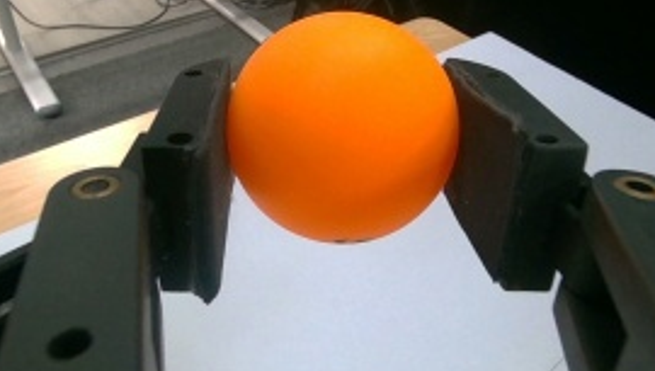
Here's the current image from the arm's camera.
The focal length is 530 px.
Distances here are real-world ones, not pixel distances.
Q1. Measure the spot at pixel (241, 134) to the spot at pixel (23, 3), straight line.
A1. approx. 232.3 centimetres

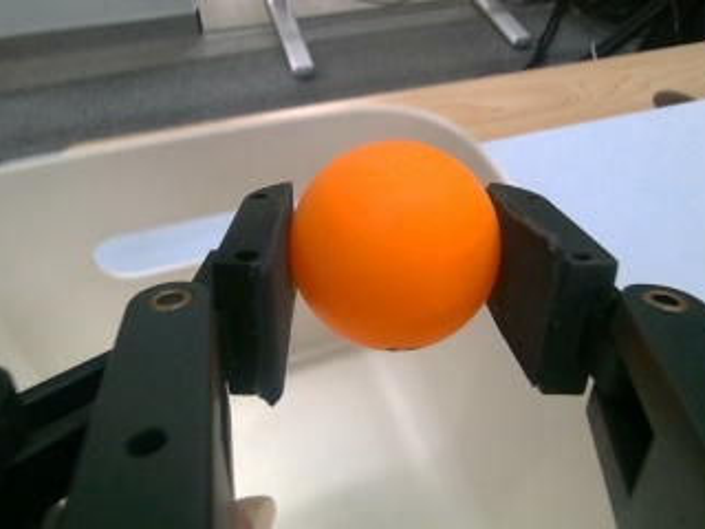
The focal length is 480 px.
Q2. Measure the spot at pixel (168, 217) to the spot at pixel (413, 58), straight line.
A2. approx. 164.9 centimetres

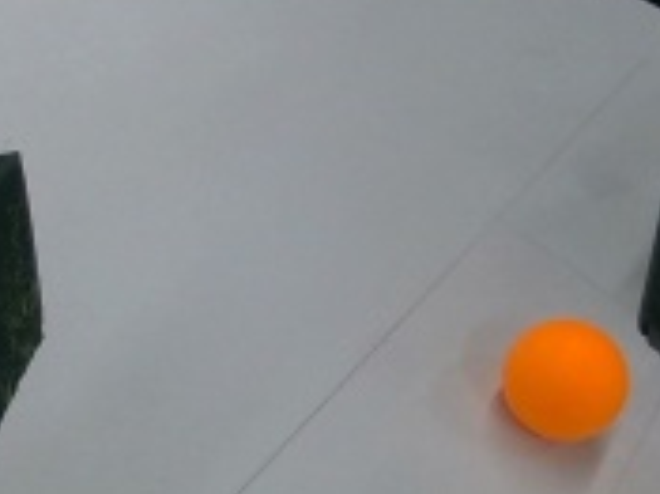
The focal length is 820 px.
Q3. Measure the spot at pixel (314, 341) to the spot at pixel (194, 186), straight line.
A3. approx. 8.4 centimetres

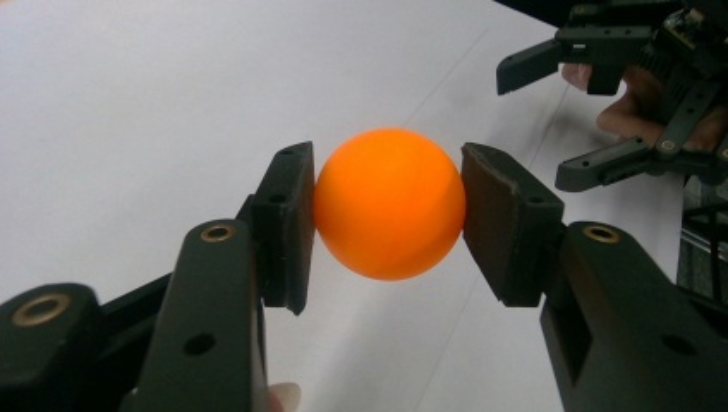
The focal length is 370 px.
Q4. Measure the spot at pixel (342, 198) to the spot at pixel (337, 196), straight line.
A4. approx. 0.2 centimetres

